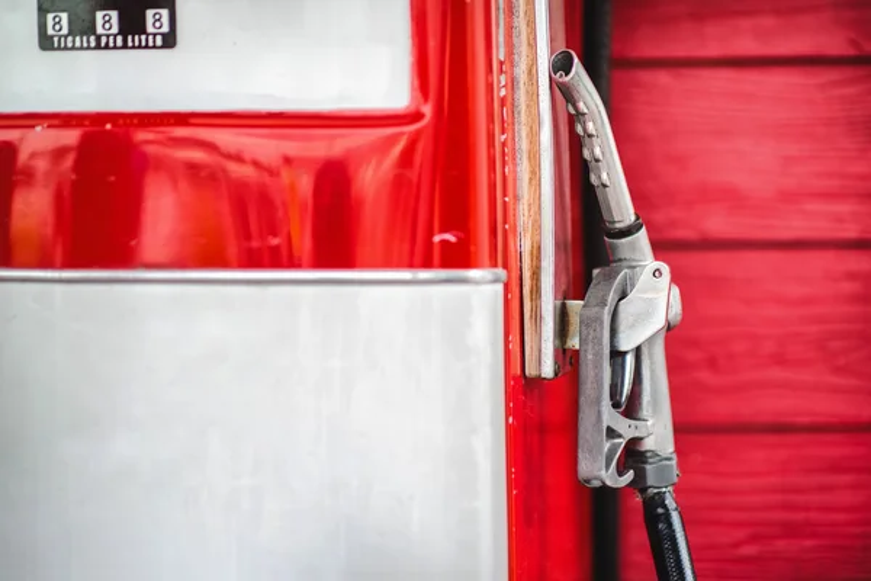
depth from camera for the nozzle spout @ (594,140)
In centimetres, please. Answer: Relative to the camera, the nozzle spout @ (594,140) sits at a depth of 102.3 centimetres.
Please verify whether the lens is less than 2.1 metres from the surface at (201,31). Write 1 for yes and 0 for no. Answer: 1
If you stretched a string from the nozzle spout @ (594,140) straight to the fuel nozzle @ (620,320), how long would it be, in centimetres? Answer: The distance separating the nozzle spout @ (594,140) and the fuel nozzle @ (620,320) is roughly 16.2 centimetres.
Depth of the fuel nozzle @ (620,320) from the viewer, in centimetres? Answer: The camera is separated from the fuel nozzle @ (620,320) by 100.8 centimetres.
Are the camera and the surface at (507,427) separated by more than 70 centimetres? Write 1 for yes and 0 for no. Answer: 1
